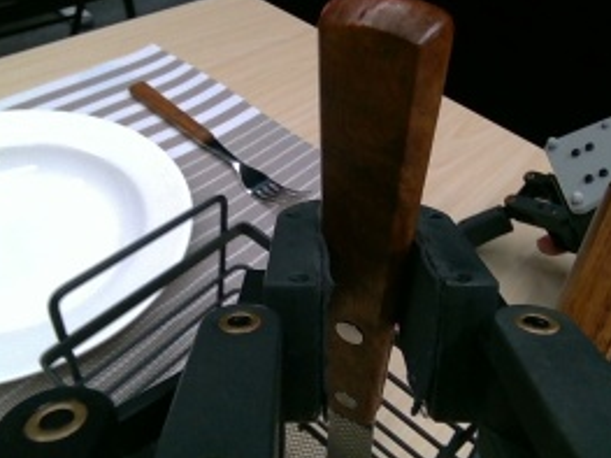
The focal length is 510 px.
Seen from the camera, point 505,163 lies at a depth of 0.448m.
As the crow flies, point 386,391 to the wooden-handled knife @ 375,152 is 0.237m.
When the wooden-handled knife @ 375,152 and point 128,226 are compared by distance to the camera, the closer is the wooden-handled knife @ 375,152.
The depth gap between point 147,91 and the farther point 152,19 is 0.109m.
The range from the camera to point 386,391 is 0.286m.
